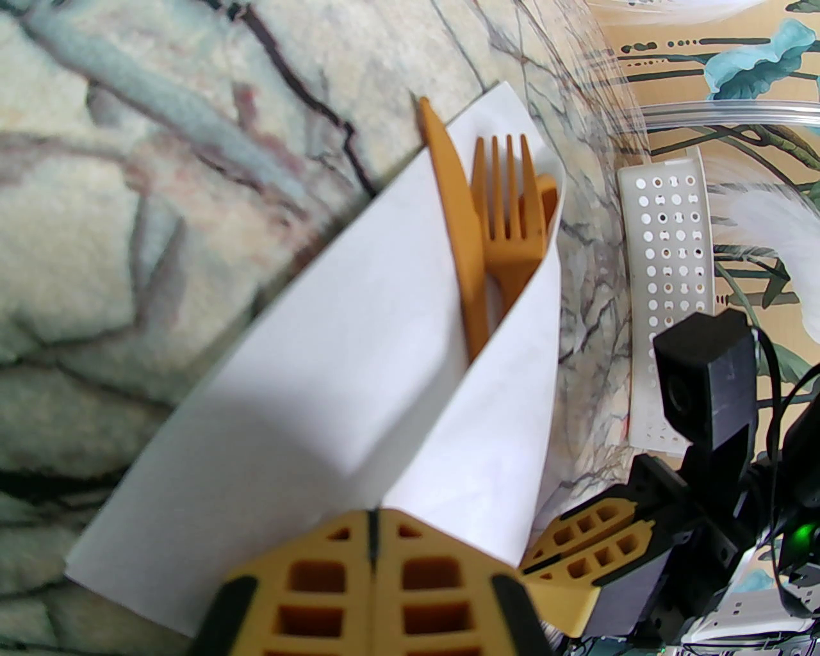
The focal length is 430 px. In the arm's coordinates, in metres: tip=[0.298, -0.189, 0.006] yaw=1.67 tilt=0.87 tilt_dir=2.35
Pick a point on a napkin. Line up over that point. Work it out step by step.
Napkin: at (348, 400)
Spot straight below the gripper: (345, 510)
Offset right in the picture ≈ -0.004 m
Offset up in the picture ≈ 0.029 m
Picture right, in the arm's axes = (cos(yaw), sin(yaw)) = (cos(1.67), sin(1.67)) = (-0.099, 0.995)
Picture up, in the arm's axes = (-sin(yaw), cos(yaw)) = (-0.995, -0.099)
Move = offset right · picture right + offset up · picture up = -0.004 · (-0.099, 0.995) + 0.029 · (-0.995, -0.099) = (-0.028, -0.007) m
Target = tip + move = (0.298, -0.189) + (-0.028, -0.007) = (0.270, -0.196) m
Length of the move = √((-0.028)² + (-0.007)²) = 0.029 m
Lined up to begin with (within 0.02 m)? 0.029 ≥ 0.02, so no
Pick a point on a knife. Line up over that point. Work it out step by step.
Knife: at (453, 189)
Spot straight below the gripper: (345, 510)
Offset right in the picture ≈ 0.031 m
Offset up in the picture ≈ 0.080 m
Picture right, in the arm's axes = (cos(yaw), sin(yaw)) = (cos(1.67), sin(1.67)) = (-0.099, 0.995)
Picture up, in the arm's axes = (-sin(yaw), cos(yaw)) = (-0.995, -0.099)
Move = offset right · picture right + offset up · picture up = 0.031 · (-0.099, 0.995) + 0.080 · (-0.995, -0.099) = (-0.083, 0.023) m
Target = tip + move = (0.298, -0.189) + (-0.083, 0.023) = (0.215, -0.166) m
Length of the move = √((-0.083)² + 0.023²) = 0.086 m
Lined up to begin with (within 0.02 m)? 0.086 ≥ 0.02, so no
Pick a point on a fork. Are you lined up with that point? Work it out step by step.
Fork: at (516, 242)
Spot straight below the gripper: (345, 510)
Offset right in the picture ≈ 0.048 m
Offset up in the picture ≈ 0.067 m
Picture right, in the arm's axes = (cos(yaw), sin(yaw)) = (cos(1.67), sin(1.67)) = (-0.099, 0.995)
Picture up, in the arm's axes = (-sin(yaw), cos(yaw)) = (-0.995, -0.099)
Move = offset right · picture right + offset up · picture up = 0.048 · (-0.099, 0.995) + 0.067 · (-0.995, -0.099) = (-0.071, 0.041) m
Target = tip + move = (0.298, -0.189) + (-0.071, 0.041) = (0.227, -0.148) m
Length of the move = √((-0.071)² + 0.041²) = 0.082 m
Lined up (within 0.02 m)? 0.082 ≥ 0.02, so no
